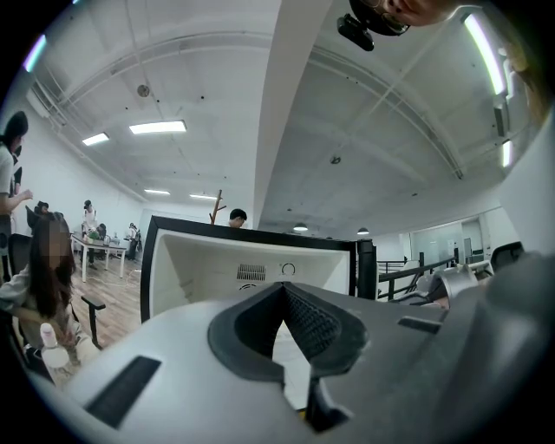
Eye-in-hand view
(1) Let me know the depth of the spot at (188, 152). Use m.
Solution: 2.889 meters.
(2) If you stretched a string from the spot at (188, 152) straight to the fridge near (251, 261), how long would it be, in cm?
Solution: 396.5 centimeters.
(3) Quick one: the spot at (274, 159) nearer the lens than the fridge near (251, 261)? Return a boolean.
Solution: False
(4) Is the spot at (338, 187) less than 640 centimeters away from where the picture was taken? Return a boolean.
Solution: True
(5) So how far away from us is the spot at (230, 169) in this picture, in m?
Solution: 3.734 meters.
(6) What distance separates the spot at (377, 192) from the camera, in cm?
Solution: 384.0 centimeters.
